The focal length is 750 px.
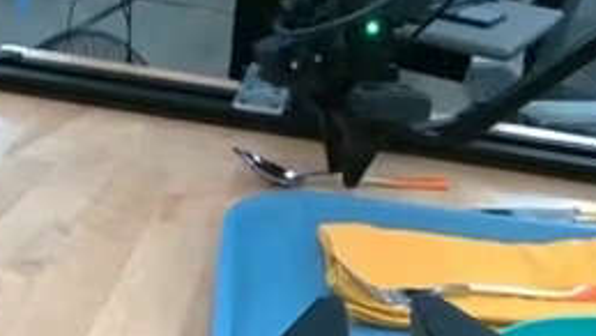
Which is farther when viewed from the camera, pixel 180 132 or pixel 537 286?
pixel 180 132

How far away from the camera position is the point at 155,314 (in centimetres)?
42.1

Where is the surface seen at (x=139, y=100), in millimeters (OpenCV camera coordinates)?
(-158, -67, 746)

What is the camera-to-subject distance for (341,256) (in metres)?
0.489

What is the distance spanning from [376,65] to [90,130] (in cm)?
27.9

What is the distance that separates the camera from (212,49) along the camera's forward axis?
11.564 feet

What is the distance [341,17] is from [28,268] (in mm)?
267

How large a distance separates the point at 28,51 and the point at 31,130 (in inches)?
7.75

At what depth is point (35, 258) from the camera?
45.6 cm

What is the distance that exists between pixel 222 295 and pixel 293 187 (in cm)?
23.0

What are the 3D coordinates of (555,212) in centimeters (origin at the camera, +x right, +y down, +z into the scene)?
(22.8, 4.0, 65.7)

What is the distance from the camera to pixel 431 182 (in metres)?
0.685

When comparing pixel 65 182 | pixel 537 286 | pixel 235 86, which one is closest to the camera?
pixel 537 286

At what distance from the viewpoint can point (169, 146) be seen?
67.2 cm

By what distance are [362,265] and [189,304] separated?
11.8 cm

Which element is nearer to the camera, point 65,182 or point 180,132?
point 65,182

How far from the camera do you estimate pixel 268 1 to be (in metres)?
1.200

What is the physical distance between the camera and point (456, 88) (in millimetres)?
1100

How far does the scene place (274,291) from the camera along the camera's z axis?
1.511 ft

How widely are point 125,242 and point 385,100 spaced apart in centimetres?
21.2

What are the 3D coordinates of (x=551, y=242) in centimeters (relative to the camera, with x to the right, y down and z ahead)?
(19.5, 5.8, 57.0)

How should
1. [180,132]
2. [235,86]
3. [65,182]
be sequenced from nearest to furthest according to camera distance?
[65,182], [180,132], [235,86]
